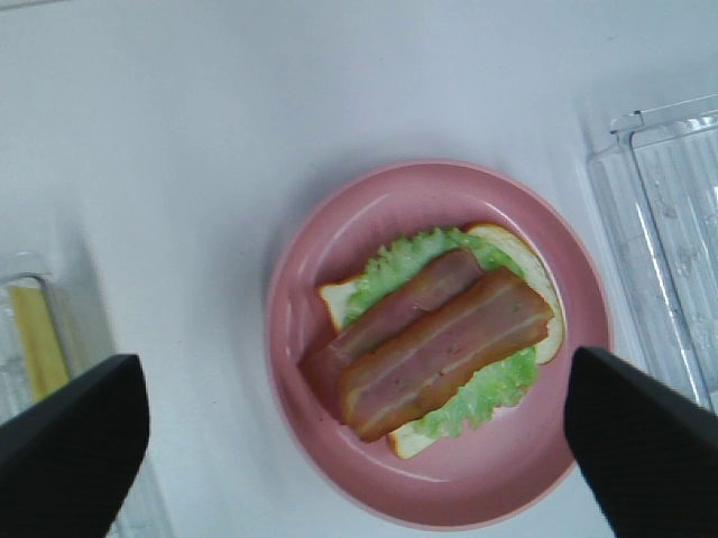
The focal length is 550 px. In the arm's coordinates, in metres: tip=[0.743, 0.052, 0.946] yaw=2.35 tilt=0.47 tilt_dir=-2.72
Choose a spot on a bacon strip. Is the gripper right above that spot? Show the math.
Bacon strip: at (407, 378)
Where the gripper would land: (287, 323)
Error right in the picture: about 0.064 m
Error up in the picture: about -0.028 m
Picture right, in the arm's axes = (cos(yaw), sin(yaw)) = (cos(2.35), sin(2.35)) = (-0.703, 0.711)
Picture up, in the arm's axes = (-sin(yaw), cos(yaw)) = (-0.711, -0.703)
Move = error right * picture right + error up * picture up = 0.064 * (-0.703, 0.711) + (-0.028) * (-0.711, -0.703) = (-0.025, 0.065) m
New position = tip + move = (0.743, 0.052) + (-0.025, 0.065) = (0.718, 0.117) m
Distance to move = sqrt((-0.025)^2 + 0.065^2) = 0.070 m
Lined up (within 0.02 m)? 0.070 >= 0.02, so no
